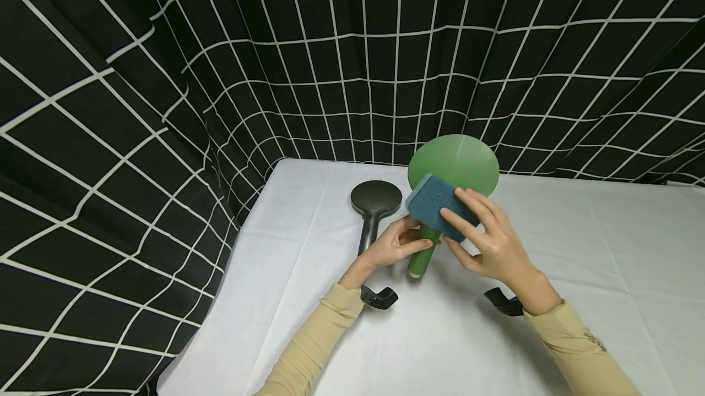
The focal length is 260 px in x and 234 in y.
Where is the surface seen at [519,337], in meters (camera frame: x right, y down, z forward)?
(0.279, 0.250, 0.421)

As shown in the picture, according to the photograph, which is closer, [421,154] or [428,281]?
[421,154]

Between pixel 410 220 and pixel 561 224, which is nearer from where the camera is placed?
pixel 410 220

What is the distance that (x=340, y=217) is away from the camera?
605 mm

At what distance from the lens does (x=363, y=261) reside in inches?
16.15

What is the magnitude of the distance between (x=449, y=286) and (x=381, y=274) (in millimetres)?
127

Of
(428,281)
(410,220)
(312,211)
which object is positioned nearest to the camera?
(410,220)

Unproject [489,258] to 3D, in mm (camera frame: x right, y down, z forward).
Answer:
(182, 86, 333)

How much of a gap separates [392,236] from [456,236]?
3.68 inches

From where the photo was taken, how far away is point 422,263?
1.445 feet

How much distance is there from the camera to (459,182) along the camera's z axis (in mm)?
390

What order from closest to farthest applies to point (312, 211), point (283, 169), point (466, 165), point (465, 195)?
1. point (465, 195)
2. point (466, 165)
3. point (312, 211)
4. point (283, 169)

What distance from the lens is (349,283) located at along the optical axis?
0.41m

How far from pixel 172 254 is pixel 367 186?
43.1 cm

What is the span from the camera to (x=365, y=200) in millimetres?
607

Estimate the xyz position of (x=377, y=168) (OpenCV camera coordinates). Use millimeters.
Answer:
(83, -86, 699)

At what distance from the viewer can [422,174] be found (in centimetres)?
40.6

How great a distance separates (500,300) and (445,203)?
186mm

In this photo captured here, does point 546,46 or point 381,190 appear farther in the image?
point 381,190

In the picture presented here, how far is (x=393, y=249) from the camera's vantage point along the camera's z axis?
0.40 meters

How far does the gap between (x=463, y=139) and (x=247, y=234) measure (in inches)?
18.77

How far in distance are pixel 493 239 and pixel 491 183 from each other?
0.335ft

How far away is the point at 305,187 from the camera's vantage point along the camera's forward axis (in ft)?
2.17
